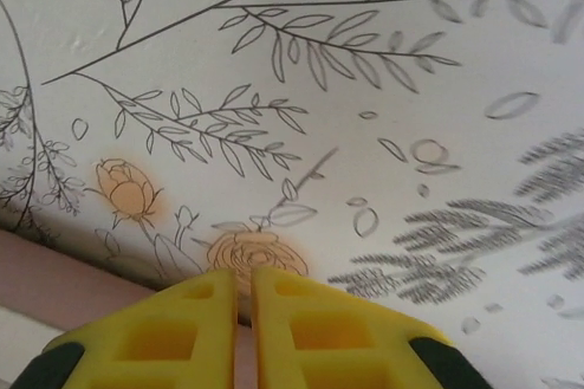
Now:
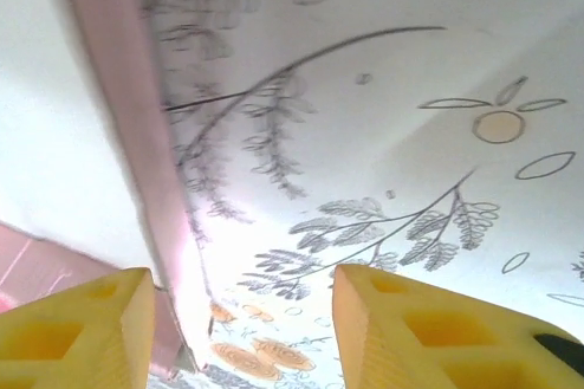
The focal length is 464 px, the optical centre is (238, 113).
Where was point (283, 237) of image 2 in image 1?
out of view
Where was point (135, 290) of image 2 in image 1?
on the gripper
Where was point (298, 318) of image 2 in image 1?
out of view
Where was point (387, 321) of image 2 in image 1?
on the gripper
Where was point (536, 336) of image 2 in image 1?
on the gripper
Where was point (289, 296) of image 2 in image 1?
out of view
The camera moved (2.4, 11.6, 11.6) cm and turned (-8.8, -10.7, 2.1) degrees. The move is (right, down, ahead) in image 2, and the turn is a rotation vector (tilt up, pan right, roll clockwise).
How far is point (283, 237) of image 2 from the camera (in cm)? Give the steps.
Match in image 1: out of view, so can't triangulate
Estimated depth ≈ 14.1 cm
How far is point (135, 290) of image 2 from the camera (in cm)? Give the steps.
Match in image 1: it moves with the camera, so can't triangulate
Estimated depth ≈ 8.0 cm
